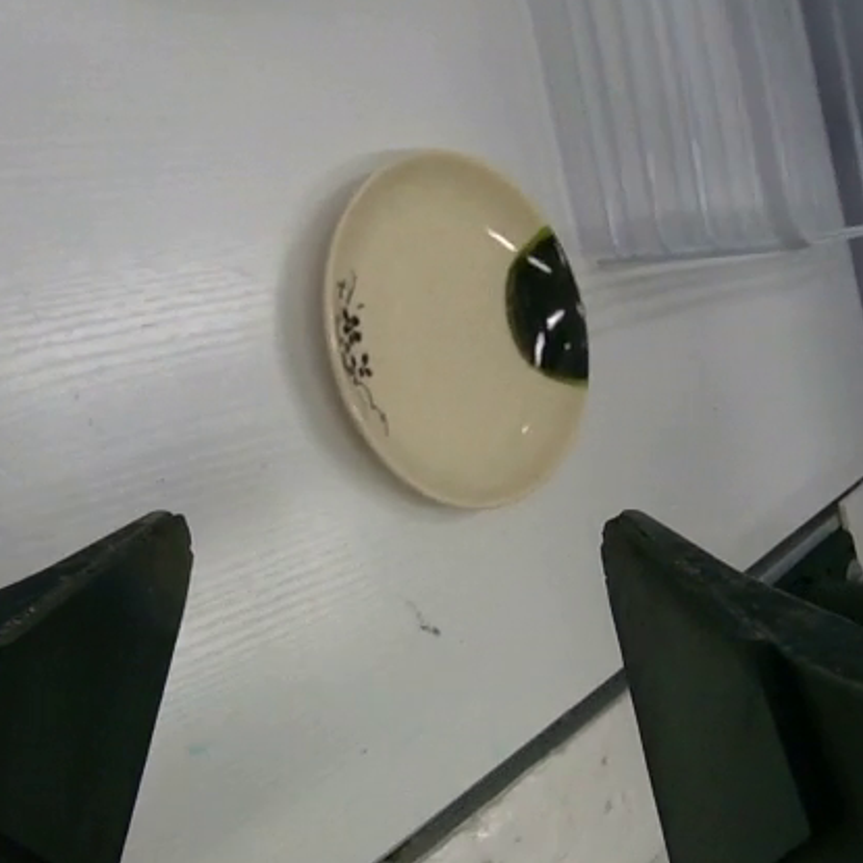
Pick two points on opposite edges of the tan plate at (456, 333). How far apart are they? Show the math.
True size ~ 15.1 cm
Edges: (404, 160), (506, 501)
Size in the image = sqrt((506 - 404)**2 + (501 - 160)**2) = 356 px
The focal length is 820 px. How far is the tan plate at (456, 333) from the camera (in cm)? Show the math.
Depth = focal length * true size / size in the image = 820 * 15.1 / 356 = 34.8 cm
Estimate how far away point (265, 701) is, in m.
0.28
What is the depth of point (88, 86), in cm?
25.9
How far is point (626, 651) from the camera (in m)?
0.14
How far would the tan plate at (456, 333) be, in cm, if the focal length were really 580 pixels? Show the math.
Depth = focal length * true size / size in the image = 580 * 15.1 / 356 = 24.6 cm
